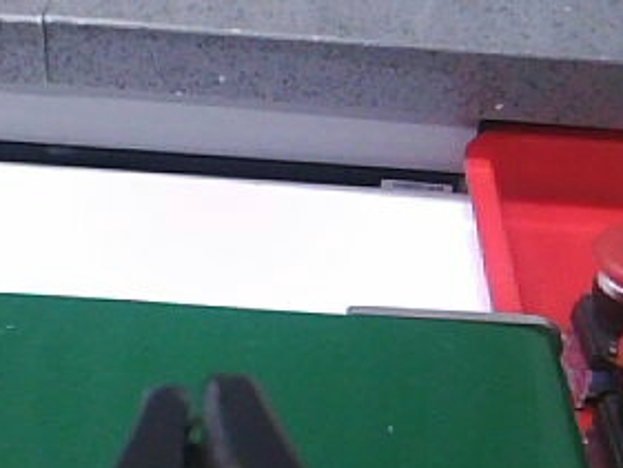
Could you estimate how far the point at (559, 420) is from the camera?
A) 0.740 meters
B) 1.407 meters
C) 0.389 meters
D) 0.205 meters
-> C) 0.389 meters
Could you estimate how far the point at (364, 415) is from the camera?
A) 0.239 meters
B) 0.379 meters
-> B) 0.379 meters
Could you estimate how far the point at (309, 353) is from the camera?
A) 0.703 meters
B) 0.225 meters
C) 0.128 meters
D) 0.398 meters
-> D) 0.398 meters
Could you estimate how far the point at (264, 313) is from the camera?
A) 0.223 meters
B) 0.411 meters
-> B) 0.411 meters
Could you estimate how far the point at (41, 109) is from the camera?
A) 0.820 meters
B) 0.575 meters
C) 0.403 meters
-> B) 0.575 meters
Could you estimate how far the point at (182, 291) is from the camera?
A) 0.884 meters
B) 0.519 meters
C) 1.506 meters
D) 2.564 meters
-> B) 0.519 meters
